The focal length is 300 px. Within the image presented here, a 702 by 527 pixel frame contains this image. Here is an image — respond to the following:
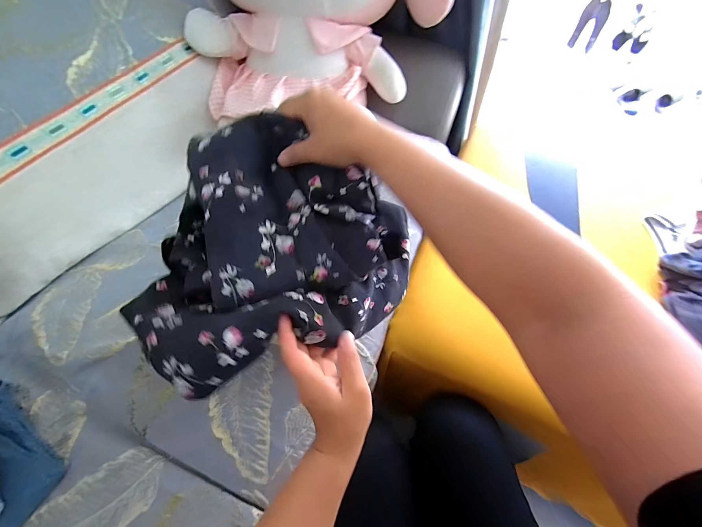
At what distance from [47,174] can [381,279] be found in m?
0.53

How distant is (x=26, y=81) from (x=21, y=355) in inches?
16.89

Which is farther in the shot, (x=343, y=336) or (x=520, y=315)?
(x=343, y=336)

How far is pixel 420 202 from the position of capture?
0.865 feet

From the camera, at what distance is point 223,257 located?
30.0 centimetres

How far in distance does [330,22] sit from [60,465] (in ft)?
2.78

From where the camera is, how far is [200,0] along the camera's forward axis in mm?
669

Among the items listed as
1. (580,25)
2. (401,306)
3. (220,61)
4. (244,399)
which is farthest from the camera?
(580,25)

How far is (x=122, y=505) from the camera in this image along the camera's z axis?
0.35 m

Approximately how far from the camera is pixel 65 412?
0.41 metres

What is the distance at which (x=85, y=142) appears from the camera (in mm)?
501

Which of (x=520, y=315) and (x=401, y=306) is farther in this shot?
(x=401, y=306)

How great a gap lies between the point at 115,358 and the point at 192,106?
539 mm

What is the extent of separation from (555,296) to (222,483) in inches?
16.56

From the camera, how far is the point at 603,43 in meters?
1.79

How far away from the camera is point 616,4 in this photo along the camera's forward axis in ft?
5.49

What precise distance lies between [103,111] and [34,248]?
0.26 metres

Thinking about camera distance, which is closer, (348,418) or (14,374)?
(348,418)

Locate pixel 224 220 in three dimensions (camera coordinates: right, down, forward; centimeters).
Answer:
(-12.6, -4.3, 29.9)

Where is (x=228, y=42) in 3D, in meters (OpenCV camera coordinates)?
(-0.270, -0.486, 0.658)

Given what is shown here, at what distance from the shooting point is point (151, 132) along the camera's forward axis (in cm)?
60.1

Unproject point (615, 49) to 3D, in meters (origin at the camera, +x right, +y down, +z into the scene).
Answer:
(1.541, -1.245, 1.746)

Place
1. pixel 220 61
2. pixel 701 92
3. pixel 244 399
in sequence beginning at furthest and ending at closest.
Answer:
pixel 701 92 → pixel 220 61 → pixel 244 399
